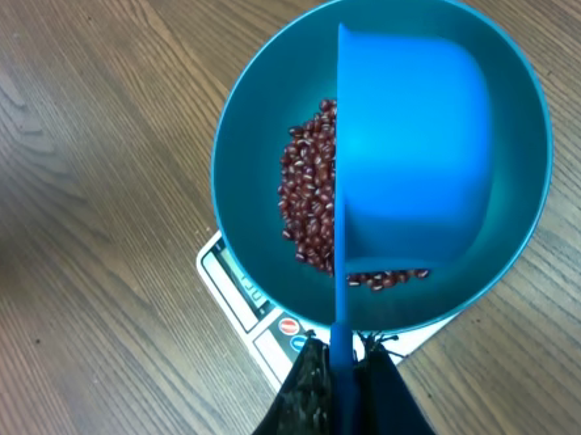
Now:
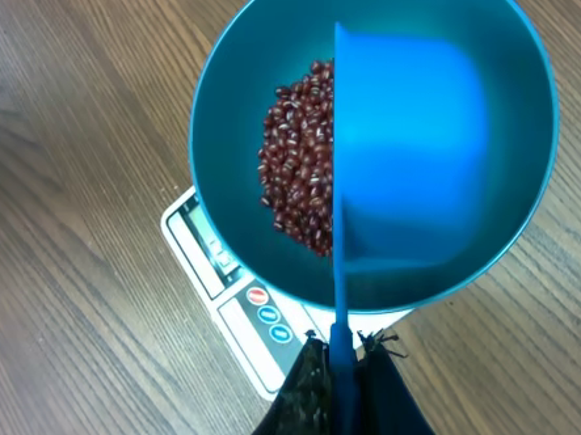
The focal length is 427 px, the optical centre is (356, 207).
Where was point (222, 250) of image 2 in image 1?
[252, 285]
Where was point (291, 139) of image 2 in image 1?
[307, 174]
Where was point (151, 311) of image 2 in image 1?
[193, 348]
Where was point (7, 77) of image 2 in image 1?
[58, 143]
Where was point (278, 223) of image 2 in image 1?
[300, 254]
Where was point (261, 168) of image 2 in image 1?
[281, 204]
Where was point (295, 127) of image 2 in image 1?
[309, 163]
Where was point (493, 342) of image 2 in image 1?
[525, 357]
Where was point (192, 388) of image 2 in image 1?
[235, 420]
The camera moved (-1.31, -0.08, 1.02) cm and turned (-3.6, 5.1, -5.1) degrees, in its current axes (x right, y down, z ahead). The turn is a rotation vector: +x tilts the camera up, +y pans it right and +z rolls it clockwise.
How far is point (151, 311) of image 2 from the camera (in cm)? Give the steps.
In image 1: (193, 348)
Lens distortion: small
Without the rotation = (193, 348) rotated by (3.6, -5.1, 5.1) degrees = (140, 307)
Parallax in x = 140 − 151 = -11 px
Pixels from centre = 140 − 356 = -216 px
Depth = (focal length × move right − pixels from centre × move ahead) ÷ parallax = (427 × (-1.31) − (-216) × 1.02) ÷ (-11) = (-559.37 − (-220.32)) ÷ (-11) = -339.05 ÷ (-11) = 30.8 cm
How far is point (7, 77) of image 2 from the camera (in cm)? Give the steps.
In image 1: (58, 143)
Lens distortion: small
Without the rotation = (58, 143) rotated by (3.6, -5.1, 5.1) degrees = (2, 79)
Parallax in x = 2 − 7 = -5 px, too small to triangulate
Depth ≈ 36.1 cm
